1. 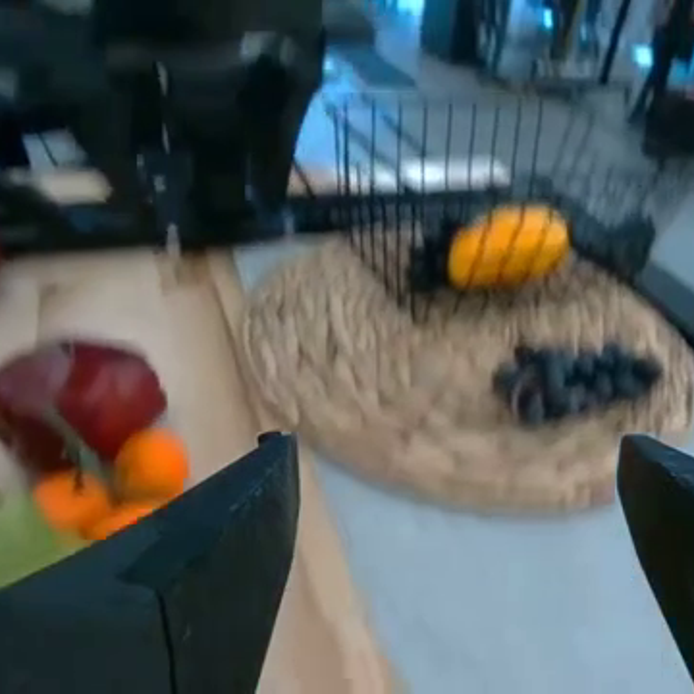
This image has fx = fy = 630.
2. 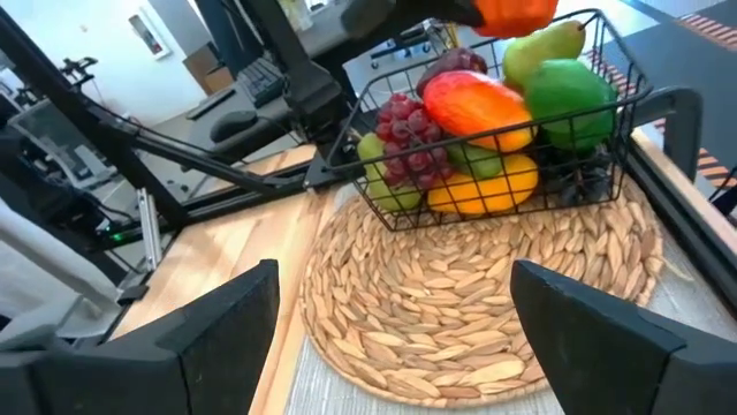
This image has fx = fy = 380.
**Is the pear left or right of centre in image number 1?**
left

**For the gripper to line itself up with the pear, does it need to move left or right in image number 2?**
right

